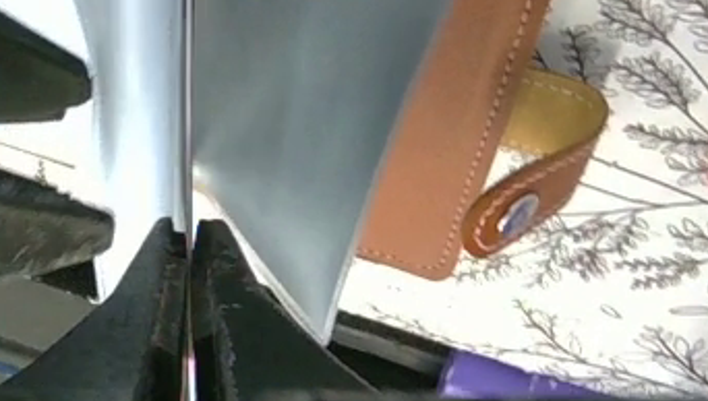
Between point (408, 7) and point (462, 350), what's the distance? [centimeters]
13.3 cm

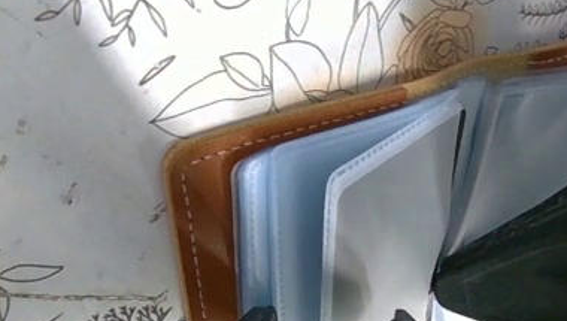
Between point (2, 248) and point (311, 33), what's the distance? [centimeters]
7.1 cm

